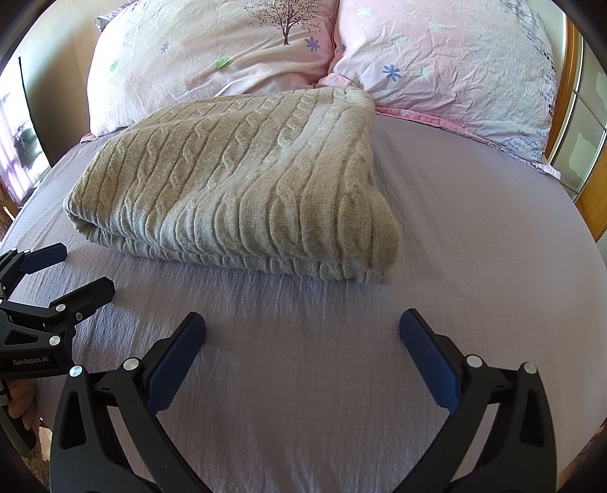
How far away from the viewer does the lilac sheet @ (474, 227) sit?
154mm

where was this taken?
it looks like a bedroom, looking down at a bed.

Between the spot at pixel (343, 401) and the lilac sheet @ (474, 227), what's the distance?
163mm

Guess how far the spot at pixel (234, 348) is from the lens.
105mm

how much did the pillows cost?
can't tell from a photo

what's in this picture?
a folded beige cable-knit item lies on a bed in front of two patterned pillows, with black and blue gripper fingers in the foreground.

